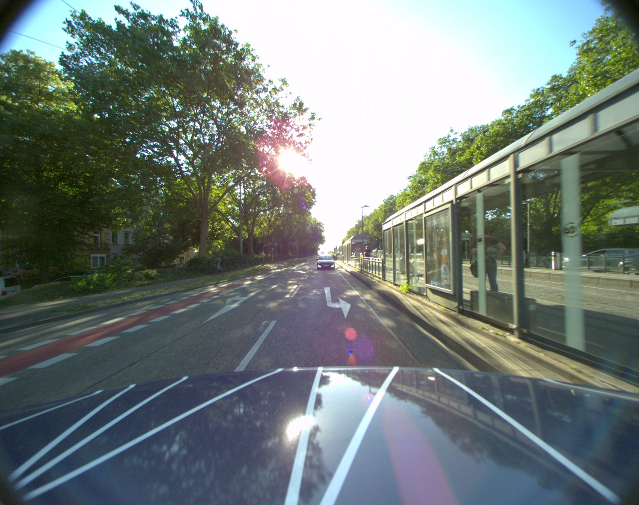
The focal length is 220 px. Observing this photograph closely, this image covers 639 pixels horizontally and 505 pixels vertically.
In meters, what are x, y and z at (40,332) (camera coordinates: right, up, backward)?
(-7.05, -1.94, -5.64)

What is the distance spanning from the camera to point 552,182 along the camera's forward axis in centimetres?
298

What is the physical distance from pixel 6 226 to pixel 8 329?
16.7 m

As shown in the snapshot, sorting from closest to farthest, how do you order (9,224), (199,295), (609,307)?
(609,307)
(199,295)
(9,224)

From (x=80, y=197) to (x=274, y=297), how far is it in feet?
66.3

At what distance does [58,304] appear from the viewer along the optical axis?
850 centimetres

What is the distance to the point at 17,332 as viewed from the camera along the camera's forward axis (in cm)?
538

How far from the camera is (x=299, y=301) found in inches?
309

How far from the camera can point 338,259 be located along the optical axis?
4161 cm

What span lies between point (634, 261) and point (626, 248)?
17611 millimetres

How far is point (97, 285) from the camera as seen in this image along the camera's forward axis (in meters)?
10.1

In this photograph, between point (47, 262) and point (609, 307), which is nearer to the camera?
point (609, 307)

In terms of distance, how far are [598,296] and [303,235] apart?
55.6 meters

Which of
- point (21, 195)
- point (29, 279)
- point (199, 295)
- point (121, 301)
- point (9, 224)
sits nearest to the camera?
point (121, 301)

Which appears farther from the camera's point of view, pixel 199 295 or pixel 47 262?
pixel 47 262

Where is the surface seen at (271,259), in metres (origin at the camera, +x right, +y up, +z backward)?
(-8.71, -0.69, -39.47)

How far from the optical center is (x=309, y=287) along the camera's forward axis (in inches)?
435

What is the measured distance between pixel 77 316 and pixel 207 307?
355 centimetres

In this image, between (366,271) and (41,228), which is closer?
(366,271)

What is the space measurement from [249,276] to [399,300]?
13.4 metres

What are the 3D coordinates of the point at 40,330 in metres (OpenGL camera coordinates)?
(-7.19, -1.93, -5.76)

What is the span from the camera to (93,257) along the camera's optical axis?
33141 millimetres

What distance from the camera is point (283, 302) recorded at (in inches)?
313
